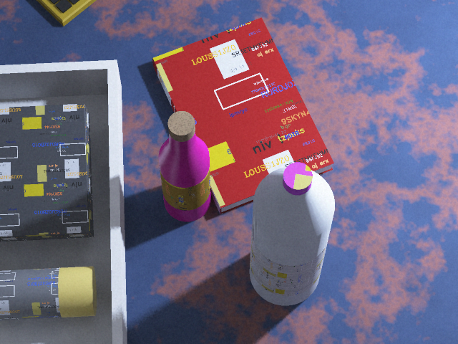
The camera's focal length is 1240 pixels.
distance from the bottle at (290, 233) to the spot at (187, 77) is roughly 0.39 metres
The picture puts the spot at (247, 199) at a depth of 1.57 metres.
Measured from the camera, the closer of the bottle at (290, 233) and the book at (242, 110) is the bottle.
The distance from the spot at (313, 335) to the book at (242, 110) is 0.31 metres.
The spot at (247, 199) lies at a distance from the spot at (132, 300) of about 0.19 metres.
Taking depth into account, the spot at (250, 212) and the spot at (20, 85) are 0.34 metres apart.
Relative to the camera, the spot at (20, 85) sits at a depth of 1.60 metres.
